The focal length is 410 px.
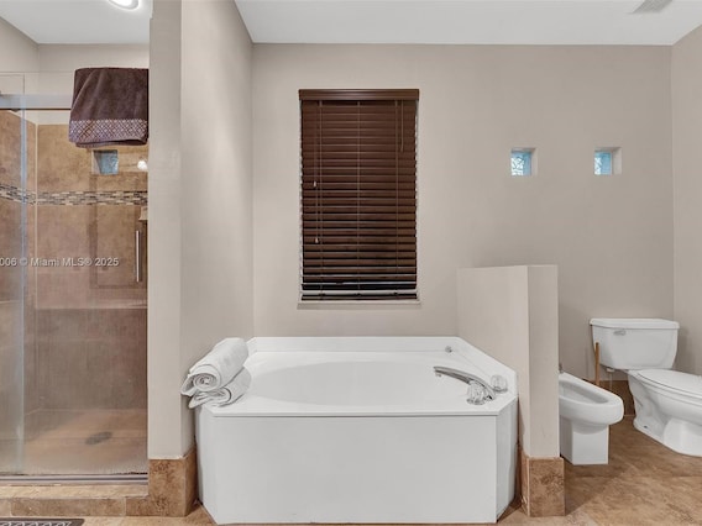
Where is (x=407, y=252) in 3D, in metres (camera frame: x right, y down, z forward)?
(0.38, -0.07, 2.75)

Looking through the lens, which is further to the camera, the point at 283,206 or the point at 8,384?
the point at 283,206

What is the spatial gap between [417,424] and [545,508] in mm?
671

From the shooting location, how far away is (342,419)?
1.59m

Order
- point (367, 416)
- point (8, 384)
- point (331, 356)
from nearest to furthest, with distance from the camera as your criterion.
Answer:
1. point (367, 416)
2. point (8, 384)
3. point (331, 356)

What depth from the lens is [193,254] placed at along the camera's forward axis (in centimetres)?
179

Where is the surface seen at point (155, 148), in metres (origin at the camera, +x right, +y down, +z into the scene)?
(-0.80, -0.47, 1.68)

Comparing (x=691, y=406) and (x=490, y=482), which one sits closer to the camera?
(x=490, y=482)

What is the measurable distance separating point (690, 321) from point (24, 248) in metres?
3.83

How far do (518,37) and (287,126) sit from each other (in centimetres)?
163

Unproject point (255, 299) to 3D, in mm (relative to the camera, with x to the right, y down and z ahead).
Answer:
(-641, 244, 2733)

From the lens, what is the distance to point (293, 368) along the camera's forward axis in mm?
2301

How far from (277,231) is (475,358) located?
4.86 ft

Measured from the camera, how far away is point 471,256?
2726 mm

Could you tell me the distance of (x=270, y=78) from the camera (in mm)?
2718

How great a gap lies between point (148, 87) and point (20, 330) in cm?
125

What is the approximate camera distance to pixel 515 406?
1763mm

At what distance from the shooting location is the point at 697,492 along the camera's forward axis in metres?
1.85

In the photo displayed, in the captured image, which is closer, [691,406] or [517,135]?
[691,406]

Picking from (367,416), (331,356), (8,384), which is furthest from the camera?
(331,356)

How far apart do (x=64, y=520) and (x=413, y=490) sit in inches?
55.2

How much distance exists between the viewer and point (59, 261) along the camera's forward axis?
1.85 m

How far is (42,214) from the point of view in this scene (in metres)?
1.85
